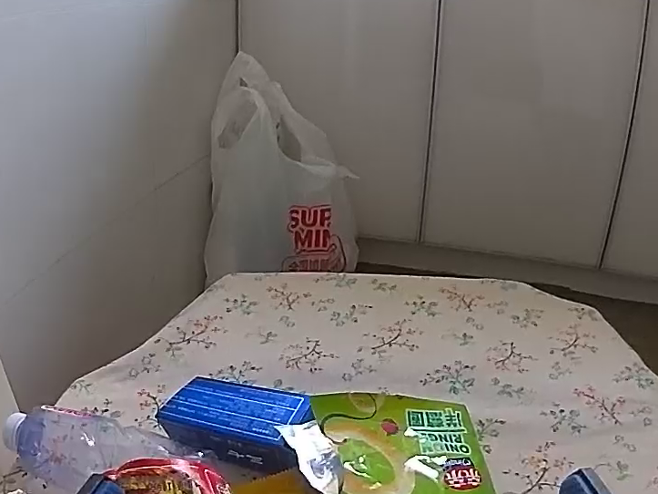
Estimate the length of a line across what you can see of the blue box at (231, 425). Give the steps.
True size ≈ 6.1 cm
Endpoints: (221, 460), (245, 383)
Size in the image = sqrt((245 - 221)^2 + (460 - 383)^2) = 81 px
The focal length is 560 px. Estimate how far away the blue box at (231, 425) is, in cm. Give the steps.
Distance from the camera = focal length * true size / size in the image = 560 * 6.1 / 81 = 42.2 cm
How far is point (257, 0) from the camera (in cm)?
97.1
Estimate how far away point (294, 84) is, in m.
1.051
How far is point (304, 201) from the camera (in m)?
0.982
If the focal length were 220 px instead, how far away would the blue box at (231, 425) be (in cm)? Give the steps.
Distance from the camera = focal length * true size / size in the image = 220 * 6.1 / 81 = 16.6 cm
